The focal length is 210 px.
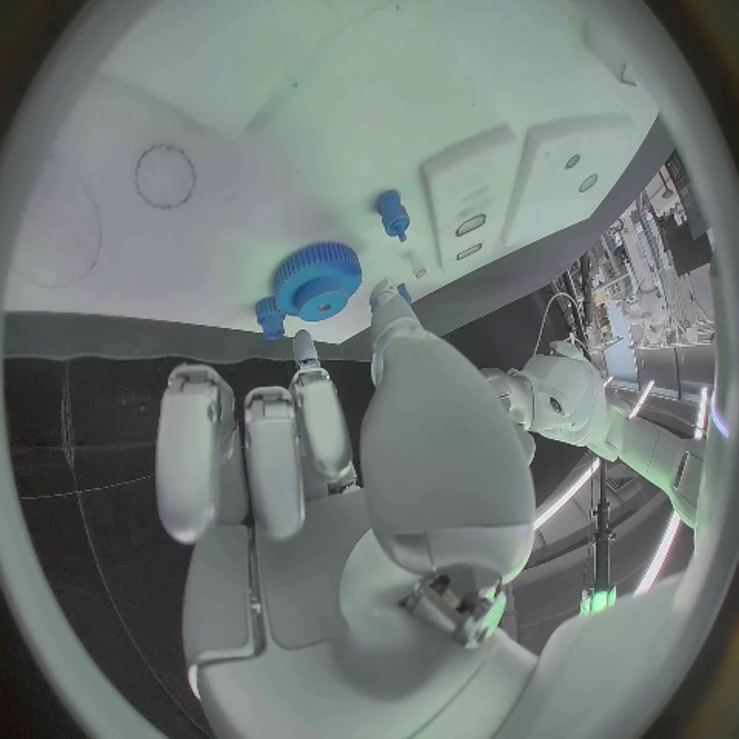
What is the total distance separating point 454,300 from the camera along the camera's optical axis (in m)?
0.313

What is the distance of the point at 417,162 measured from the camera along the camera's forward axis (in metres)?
0.078

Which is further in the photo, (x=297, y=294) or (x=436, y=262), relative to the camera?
(x=436, y=262)

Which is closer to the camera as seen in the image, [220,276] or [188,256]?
[188,256]

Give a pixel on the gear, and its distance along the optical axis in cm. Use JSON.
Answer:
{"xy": [319, 280], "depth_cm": 11.8}

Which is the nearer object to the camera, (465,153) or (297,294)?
(465,153)

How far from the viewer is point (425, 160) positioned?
78 mm

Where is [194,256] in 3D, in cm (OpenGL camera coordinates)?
(-8.2, 4.4, -7.6)

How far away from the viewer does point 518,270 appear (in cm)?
25.9

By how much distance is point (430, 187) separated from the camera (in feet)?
0.287

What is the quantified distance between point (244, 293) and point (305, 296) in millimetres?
43

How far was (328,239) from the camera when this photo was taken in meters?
0.110

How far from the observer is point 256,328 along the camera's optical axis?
0.562 feet

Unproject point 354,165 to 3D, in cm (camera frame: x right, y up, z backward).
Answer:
(-0.3, 7.0, -7.3)

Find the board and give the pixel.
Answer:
(308, 107)

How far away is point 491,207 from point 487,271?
0.475 feet

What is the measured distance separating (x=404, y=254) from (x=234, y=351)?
7.22 inches

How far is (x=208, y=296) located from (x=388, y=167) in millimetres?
118

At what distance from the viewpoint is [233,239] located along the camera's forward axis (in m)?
0.081
